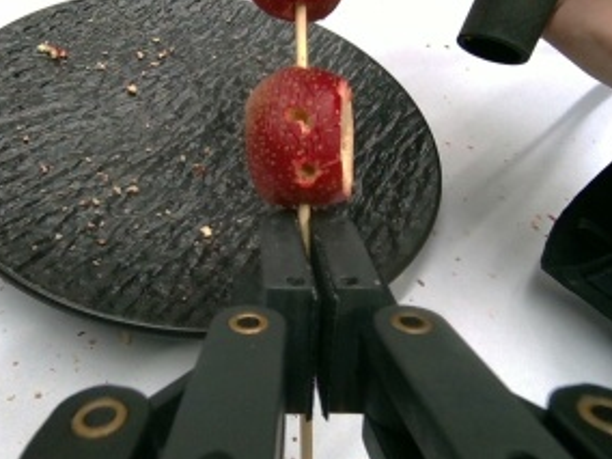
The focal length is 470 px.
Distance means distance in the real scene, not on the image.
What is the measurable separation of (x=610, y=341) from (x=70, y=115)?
0.242 metres

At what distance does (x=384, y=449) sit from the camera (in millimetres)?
73

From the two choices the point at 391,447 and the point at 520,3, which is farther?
the point at 520,3

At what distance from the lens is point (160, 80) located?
22.2cm

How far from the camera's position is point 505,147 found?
0.272 metres

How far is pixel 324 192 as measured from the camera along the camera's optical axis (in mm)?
95

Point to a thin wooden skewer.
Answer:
(300, 33)

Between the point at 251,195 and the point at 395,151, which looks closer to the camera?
the point at 251,195

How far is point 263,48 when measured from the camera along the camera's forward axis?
0.253 metres

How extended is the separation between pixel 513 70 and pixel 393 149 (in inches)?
6.70

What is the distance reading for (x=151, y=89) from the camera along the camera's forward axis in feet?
0.711

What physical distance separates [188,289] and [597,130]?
11.02 inches

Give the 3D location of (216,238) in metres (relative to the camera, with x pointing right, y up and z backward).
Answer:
(-0.033, -0.003, -0.171)

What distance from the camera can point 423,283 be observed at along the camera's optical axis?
0.197 m

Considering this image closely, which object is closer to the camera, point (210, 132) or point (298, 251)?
point (298, 251)

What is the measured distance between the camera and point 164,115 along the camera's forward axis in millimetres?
209

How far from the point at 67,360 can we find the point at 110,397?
9.8cm

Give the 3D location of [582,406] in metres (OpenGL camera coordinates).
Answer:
(0.034, -0.022, -0.062)
